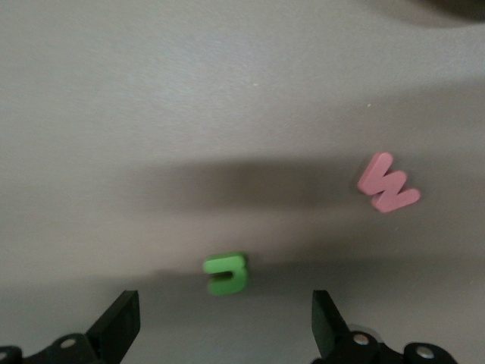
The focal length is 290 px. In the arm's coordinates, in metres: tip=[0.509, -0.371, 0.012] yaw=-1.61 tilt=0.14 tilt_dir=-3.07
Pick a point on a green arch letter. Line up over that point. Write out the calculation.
Green arch letter: pixel (226, 274)
Spot straight below the gripper: (227, 285)
Offset right in the image ≈ -0.001 m
Offset up in the image ≈ 0.003 m
Image right, in the arm's axes = (cos(yaw), sin(yaw)) = (cos(-1.61), sin(-1.61)) = (-0.039, -0.999)
Image up, in the arm's axes = (-sin(yaw), cos(yaw)) = (0.999, -0.039)
Move = offset right * image right + offset up * image up = -0.001 * (-0.039, -0.999) + 0.003 * (0.999, -0.039) = (0.003, 0.001) m
New position = tip + move = (0.509, -0.371) + (0.003, 0.001) = (0.512, -0.370) m
Length of the move = sqrt(0.003^2 + 0.001^2) = 0.003 m
Already lined up (within 0.02 m)? 0.003 < 0.02, so yes
